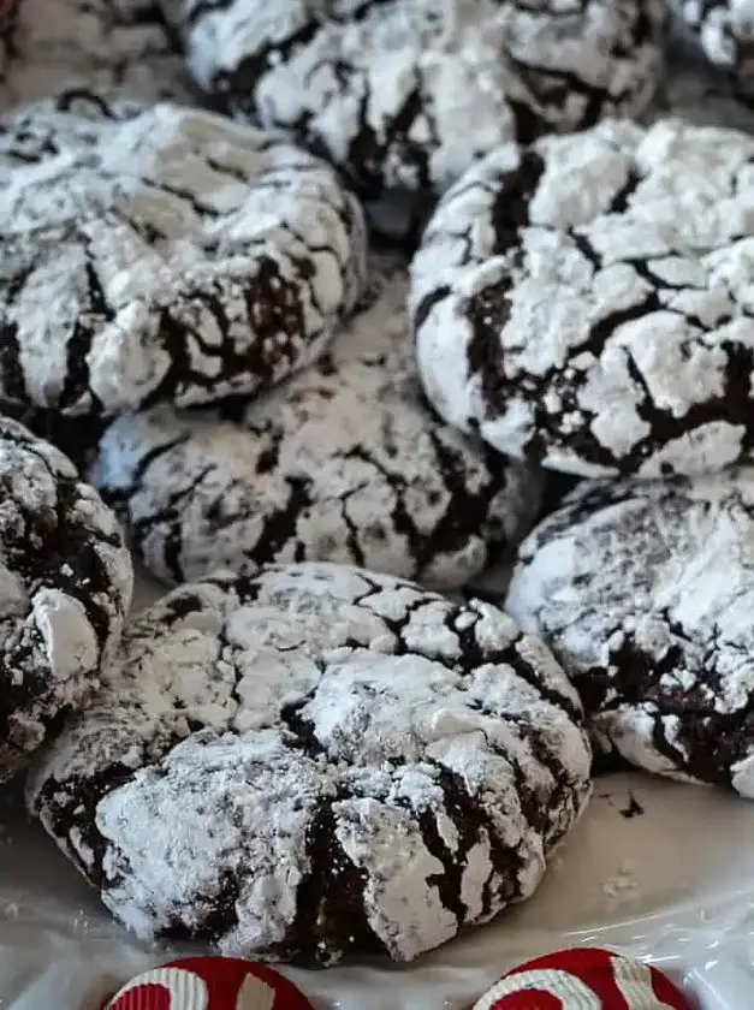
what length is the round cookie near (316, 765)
6.4 cm
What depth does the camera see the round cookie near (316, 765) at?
20.8 cm
